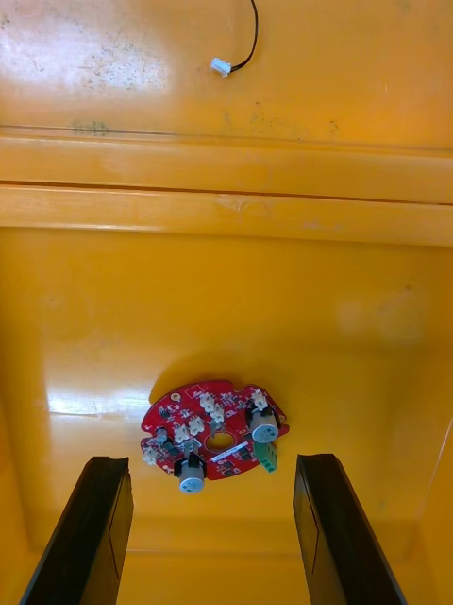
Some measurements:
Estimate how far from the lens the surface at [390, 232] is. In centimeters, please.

13 centimeters

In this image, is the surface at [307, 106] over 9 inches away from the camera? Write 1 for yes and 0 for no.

0

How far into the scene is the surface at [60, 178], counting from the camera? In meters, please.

0.13 meters

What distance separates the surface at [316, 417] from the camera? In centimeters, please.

24 centimeters

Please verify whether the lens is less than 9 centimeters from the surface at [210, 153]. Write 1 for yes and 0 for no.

0

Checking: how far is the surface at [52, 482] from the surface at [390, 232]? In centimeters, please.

28 centimeters

